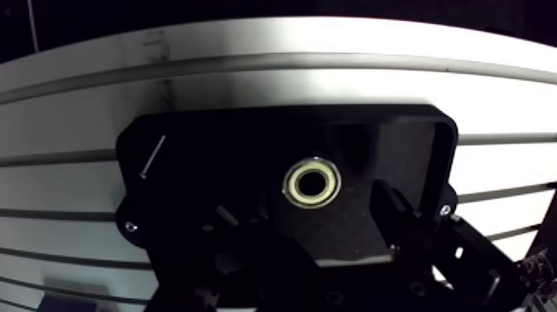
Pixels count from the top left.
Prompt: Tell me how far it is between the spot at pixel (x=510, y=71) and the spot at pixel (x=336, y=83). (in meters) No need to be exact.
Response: Close to 0.13m.

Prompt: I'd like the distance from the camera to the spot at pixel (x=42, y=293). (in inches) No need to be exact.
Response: I'd estimate 10in.

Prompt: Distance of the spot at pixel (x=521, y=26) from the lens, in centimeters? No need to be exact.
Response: It's roughly 15cm from the lens.

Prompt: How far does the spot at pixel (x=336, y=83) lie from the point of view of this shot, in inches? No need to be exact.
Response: Maybe 7in.

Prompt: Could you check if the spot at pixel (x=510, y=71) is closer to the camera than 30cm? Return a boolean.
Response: true

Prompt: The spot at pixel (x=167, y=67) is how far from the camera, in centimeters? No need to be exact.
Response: 17cm.

